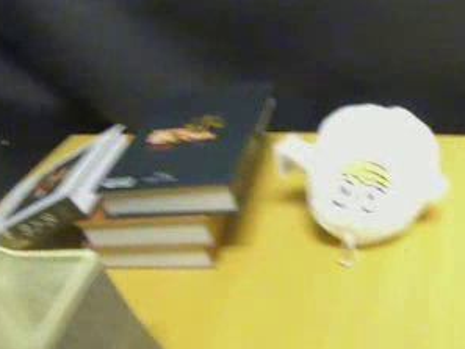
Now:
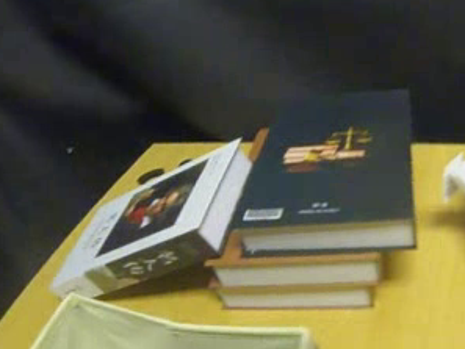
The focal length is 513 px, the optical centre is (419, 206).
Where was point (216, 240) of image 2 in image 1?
[85, 204]
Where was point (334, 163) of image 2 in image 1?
[187, 143]
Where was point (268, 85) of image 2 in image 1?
[164, 82]
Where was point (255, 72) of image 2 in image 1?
[156, 70]
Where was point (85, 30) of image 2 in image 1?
[17, 33]
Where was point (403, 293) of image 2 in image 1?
[239, 256]
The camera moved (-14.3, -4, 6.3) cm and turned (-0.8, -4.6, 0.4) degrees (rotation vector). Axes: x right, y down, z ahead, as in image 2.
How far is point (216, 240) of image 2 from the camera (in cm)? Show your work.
Match in image 1: (85, 204)
Lens distortion: too large to triangulate
Estimated depth ≈ 47.2 cm
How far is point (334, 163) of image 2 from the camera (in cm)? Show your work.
Match in image 1: (187, 143)
Lens distortion: too large to triangulate
Estimated depth ≈ 51.7 cm
